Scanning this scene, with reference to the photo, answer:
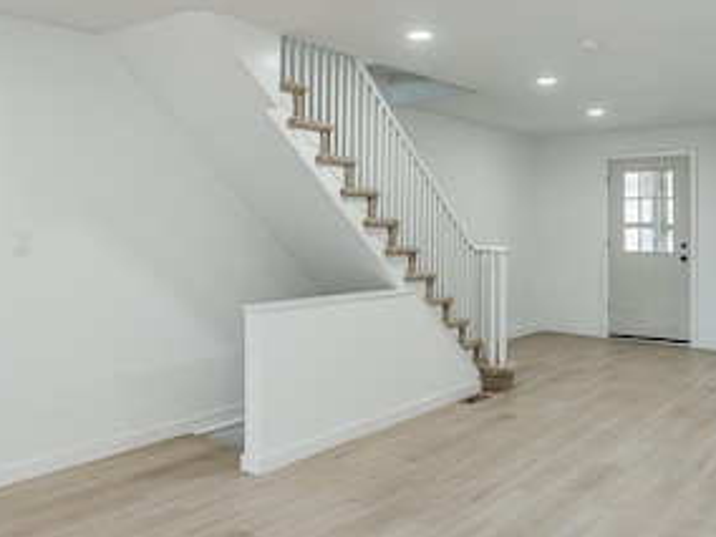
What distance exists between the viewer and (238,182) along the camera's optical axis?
190 inches

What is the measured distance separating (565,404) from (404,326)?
139 centimetres

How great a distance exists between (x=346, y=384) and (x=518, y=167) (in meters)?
4.47

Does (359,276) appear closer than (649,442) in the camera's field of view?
No

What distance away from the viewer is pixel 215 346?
16.2ft

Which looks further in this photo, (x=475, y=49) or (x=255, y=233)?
(x=255, y=233)

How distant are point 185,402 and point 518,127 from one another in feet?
15.6

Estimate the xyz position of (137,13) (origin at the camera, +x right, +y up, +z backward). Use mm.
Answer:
(-1127, 1325, -3742)

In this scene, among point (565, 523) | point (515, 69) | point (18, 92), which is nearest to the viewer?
point (565, 523)

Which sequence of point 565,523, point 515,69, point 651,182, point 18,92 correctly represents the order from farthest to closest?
point 651,182 > point 515,69 > point 18,92 > point 565,523

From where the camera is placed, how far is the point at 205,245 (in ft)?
15.8

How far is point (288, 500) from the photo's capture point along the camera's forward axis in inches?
143

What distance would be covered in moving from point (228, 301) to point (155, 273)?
612mm

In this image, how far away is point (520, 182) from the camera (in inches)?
321

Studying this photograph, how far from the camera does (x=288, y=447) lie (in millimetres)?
4170

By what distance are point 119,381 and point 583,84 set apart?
12.6 feet

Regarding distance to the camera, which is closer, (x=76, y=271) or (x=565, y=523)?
(x=565, y=523)

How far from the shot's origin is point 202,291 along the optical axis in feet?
15.8

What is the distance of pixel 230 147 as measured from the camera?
4476mm

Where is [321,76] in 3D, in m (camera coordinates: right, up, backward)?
(-0.22, 1.21, -4.46)

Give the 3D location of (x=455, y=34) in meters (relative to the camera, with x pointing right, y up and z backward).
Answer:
(0.57, 1.35, -4.01)

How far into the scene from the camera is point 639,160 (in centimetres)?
765

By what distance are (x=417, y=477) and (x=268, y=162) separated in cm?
202
